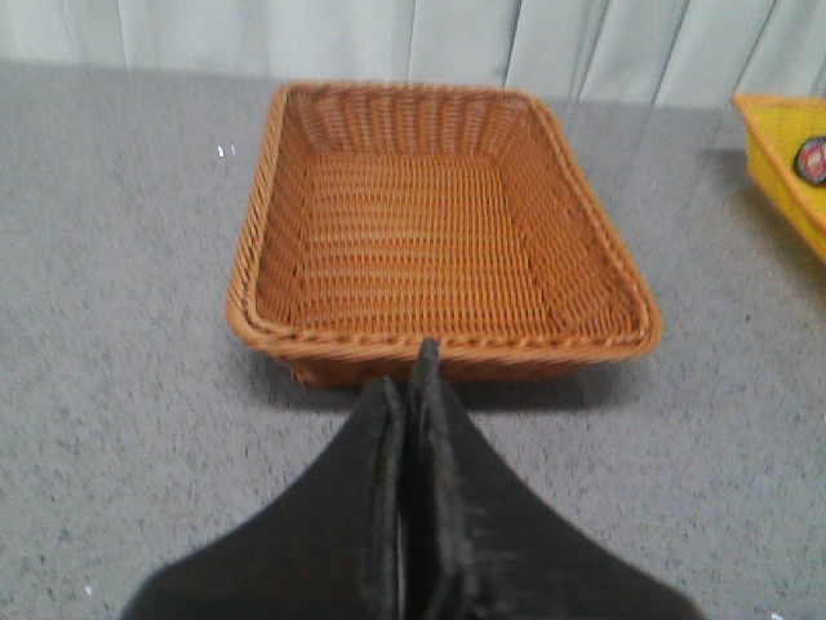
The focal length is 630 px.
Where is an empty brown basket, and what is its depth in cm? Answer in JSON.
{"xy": [439, 233], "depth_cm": 49.7}
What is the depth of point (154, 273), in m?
0.451
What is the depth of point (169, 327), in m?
0.412
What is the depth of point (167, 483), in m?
0.328
